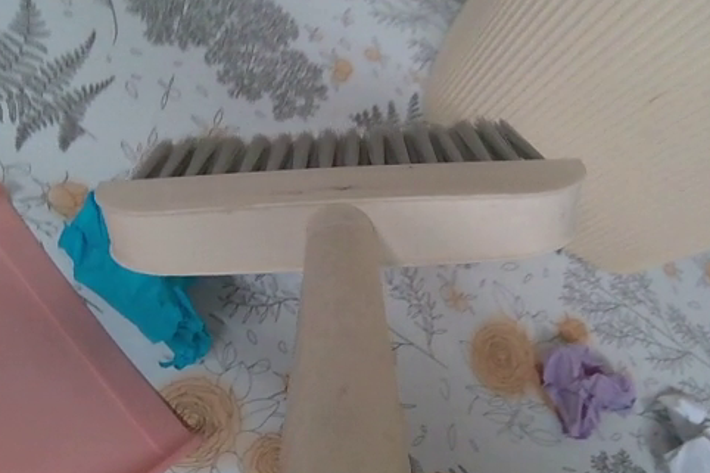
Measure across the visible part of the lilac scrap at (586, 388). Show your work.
True span ≈ 4.4 cm
Edge pixels: (557, 346), (602, 412)
Span in the image = √((602 - 557)² + (412 - 346)²) = 80 px
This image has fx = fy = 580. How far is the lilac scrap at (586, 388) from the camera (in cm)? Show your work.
Depth = focal length · true span / span in the image = 580 · 4.4 / 80 = 31.9 cm
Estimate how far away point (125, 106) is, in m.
0.29
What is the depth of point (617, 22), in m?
0.23
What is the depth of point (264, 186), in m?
0.18
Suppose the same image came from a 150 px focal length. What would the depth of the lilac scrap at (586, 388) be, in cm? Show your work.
Depth = focal length · true span / span in the image = 150 · 4.4 / 80 = 8.2 cm
